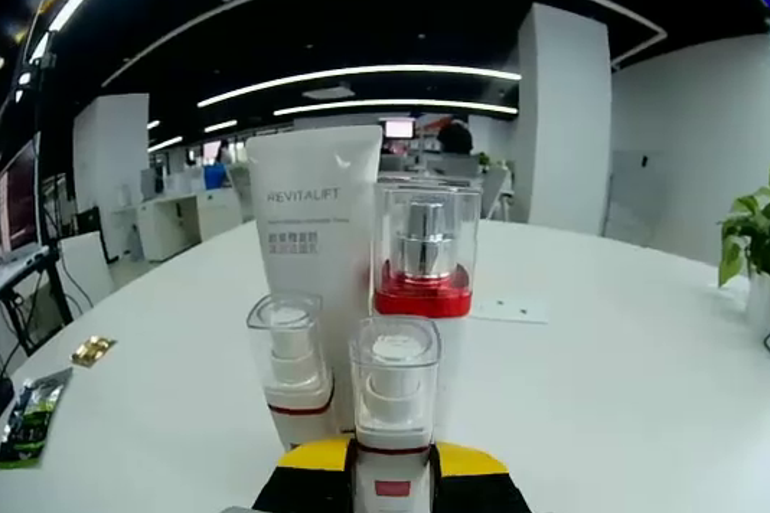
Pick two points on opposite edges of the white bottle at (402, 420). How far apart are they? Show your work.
Real span ≈ 2.6 cm
Endpoints: (356, 420), (433, 420)
Span in pixels = 433 − 356 = 77 px
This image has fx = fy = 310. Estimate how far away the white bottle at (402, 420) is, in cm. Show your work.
Distance from the camera = focal length × real span ÷ span in pixels = 310 × 2.6 ÷ 77 = 10.5 cm
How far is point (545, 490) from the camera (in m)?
0.15
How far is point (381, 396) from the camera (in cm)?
9.4
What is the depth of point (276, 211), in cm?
11.3
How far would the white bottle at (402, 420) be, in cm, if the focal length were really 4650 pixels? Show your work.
Distance from the camera = focal length × real span ÷ span in pixels = 4650 × 2.6 ÷ 77 = 157.0 cm
